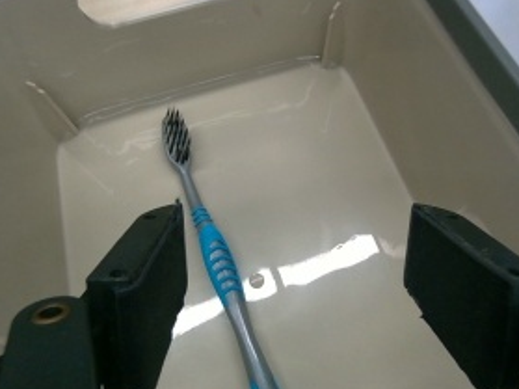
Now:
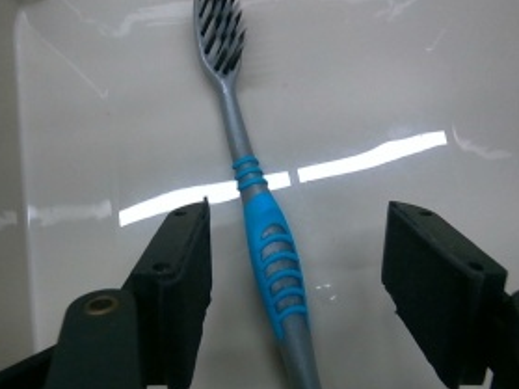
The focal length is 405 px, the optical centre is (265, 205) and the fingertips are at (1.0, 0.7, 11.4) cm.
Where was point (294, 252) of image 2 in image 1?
[230, 254]
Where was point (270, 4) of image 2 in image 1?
[208, 124]
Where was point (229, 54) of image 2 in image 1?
[183, 151]
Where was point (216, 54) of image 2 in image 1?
[176, 153]
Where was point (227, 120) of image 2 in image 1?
[186, 188]
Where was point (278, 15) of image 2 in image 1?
[213, 129]
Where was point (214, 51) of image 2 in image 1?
[174, 151]
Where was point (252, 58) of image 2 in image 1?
[199, 154]
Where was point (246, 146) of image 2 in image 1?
[198, 201]
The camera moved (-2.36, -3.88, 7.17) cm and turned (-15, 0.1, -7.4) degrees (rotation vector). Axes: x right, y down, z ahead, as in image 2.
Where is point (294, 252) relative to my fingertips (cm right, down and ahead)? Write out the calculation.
Match in image 1: (230, 254)
Lens distortion: small
With the camera's turn undone = (230, 254) rotated by (15, -0.1, 7.4) degrees = (230, 143)
Shift in y = 143 - 252 = -109 px
Pixels from centre = 143 - 205 = -62 px
Depth = (focal length × move down - pixels from centre × move ahead) / shift = (405 × (-3.88) - (-62) × 7.17) / (-109) = (-1571.4 - (-444.54)) / (-109) = -1126.86 / (-109) = 10.3 cm
Right of the camera = (x - centre x) × depth / focal length = (294 - 265) × 10.3 / 405 = 0.7 cm
Down from the camera = (y - centre y) × depth / focal length = (252 - 205) × 10.3 / 405 = 1.2 cm
From the fingertips = (right, down, depth) - fingertips = (0.7, 1.2, 10.3) - (1.0, 0.7, 11.4) = (-0.3, 0.5, -1.1) cm
Between the fingers? yes
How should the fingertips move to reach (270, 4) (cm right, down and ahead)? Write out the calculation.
Match in image 1: (208, 124)
Lens distortion: small
With the camera's turn undone = (208, 124) rotated by (15, -0.1, 7.4) degrees = (221, -3)
Shift in x = 221 - 270 = -49 px
Pixels from centre = 221 - 265 = -44 px
Depth = (focal length × move right - pixels from centre × move ahead) / shift = (405 × (-2.36) - (-44) × 7.17) / (-49) = (-955.8 - (-315.48)) / (-49) = -640.32 / (-49) = 13.1 cm
Right of the camera = (x - centre x) × depth / focal length = (270 - 265) × 13.1 / 405 = 0.2 cm
Down from the camera = (y - centre y) × depth / focal length = (4 - 205) × 13.1 / 405 = -6.5 cm
From the fingertips = (right, down, depth) - fingertips = (0.2, -6.5, 13.1) - (1.0, 0.7, 11.4) = (-0.8, -7.2, 1.7) cm
Between the fingers? no
